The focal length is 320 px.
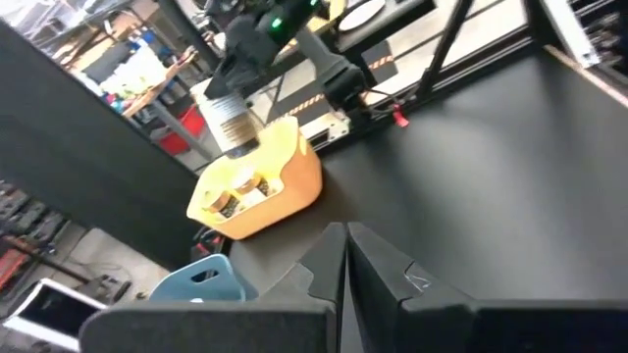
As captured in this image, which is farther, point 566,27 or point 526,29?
point 526,29

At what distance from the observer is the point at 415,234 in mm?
460

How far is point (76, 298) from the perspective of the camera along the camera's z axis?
118.4 centimetres

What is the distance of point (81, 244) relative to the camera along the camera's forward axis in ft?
15.018

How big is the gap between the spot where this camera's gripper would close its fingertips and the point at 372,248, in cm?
2.7

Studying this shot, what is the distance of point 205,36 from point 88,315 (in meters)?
1.129

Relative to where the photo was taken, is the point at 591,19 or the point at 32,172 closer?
the point at 591,19

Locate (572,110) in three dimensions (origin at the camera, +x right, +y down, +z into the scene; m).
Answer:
(0.362, -0.098, 0.444)

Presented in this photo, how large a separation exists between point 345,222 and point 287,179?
0.429 ft

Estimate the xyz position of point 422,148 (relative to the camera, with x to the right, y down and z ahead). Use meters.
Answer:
(0.190, -0.056, 0.570)

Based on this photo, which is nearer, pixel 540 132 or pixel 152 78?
pixel 540 132

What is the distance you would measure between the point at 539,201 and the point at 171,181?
6.289 ft

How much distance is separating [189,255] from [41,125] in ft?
3.181

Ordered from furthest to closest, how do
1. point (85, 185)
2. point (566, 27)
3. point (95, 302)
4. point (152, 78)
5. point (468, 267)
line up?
point (152, 78) > point (85, 185) > point (95, 302) > point (566, 27) > point (468, 267)

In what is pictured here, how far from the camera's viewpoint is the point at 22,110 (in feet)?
4.627

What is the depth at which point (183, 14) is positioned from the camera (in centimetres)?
103.2

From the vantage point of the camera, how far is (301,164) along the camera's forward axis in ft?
1.981

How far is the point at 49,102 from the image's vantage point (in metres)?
1.508

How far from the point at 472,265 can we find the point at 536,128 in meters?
0.234

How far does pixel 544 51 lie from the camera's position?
0.553m

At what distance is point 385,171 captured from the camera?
58.8 centimetres

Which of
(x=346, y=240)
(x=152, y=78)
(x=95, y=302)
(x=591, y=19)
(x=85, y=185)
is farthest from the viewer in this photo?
(x=152, y=78)

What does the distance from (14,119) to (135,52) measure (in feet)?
7.643

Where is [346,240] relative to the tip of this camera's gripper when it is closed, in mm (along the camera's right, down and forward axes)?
(-2, -2, -20)

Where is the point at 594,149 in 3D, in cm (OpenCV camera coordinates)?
(34.5, -3.8, 39.1)

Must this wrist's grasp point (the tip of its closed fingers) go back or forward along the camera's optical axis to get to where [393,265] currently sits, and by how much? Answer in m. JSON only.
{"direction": "back", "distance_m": 0.037}

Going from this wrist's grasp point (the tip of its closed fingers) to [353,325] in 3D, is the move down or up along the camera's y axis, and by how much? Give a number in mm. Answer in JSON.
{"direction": "down", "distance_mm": 176}
